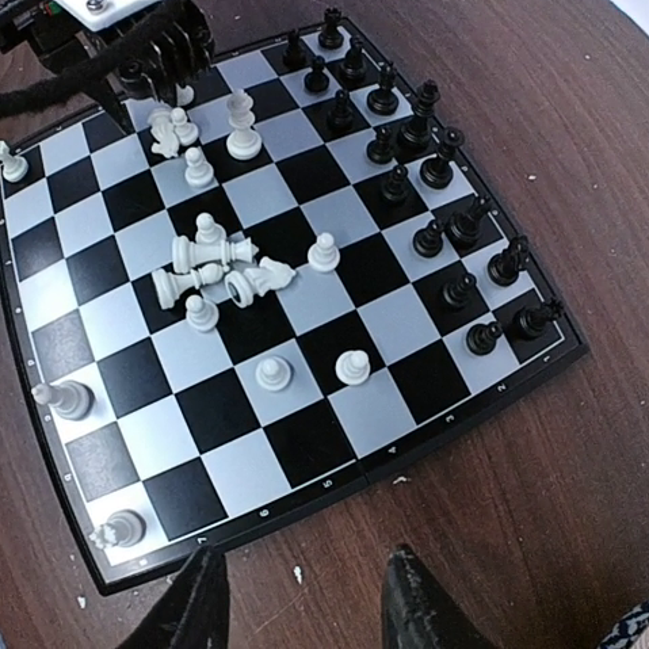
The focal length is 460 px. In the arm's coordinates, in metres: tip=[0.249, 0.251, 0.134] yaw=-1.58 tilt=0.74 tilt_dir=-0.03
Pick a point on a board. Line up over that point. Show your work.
Board: at (222, 459)
Where the gripper would land: (299, 519)
Gap right in the picture: about -0.035 m
Gap up in the picture: about 0.028 m
Picture right, in the arm's axes = (cos(yaw), sin(yaw)) = (cos(-1.58), sin(-1.58)) = (-0.009, -1.000)
Picture up, in the arm's axes = (-sin(yaw), cos(yaw)) = (1.000, -0.009)
Move = gap right * picture right + gap up * picture up = -0.035 * (-0.009, -1.000) + 0.028 * (1.000, -0.009) = (0.028, 0.035) m
Goal = tip + move = (0.249, 0.251) + (0.028, 0.035) = (0.277, 0.286) m
Distance to move = sqrt(0.028^2 + 0.035^2) = 0.045 m
Lined up before moving (within 0.02 m)? 0.045 >= 0.02, so no
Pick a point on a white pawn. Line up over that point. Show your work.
White pawn: at (324, 255)
Where the gripper would land: (299, 519)
Gap right in the picture: about 0.014 m
Gap up in the picture: about 0.122 m
Picture right, in the arm's axes = (cos(yaw), sin(yaw)) = (cos(-1.58), sin(-1.58)) = (-0.009, -1.000)
Picture up, in the arm's axes = (-sin(yaw), cos(yaw)) = (1.000, -0.009)
Move = gap right * picture right + gap up * picture up = 0.014 * (-0.009, -1.000) + 0.122 * (1.000, -0.009) = (0.122, -0.015) m
Goal = tip + move = (0.249, 0.251) + (0.122, -0.015) = (0.371, 0.236) m
Distance to move = sqrt(0.122^2 + (-0.015)^2) = 0.123 m
Lined up before moving (within 0.02 m)? 0.123 >= 0.02, so no
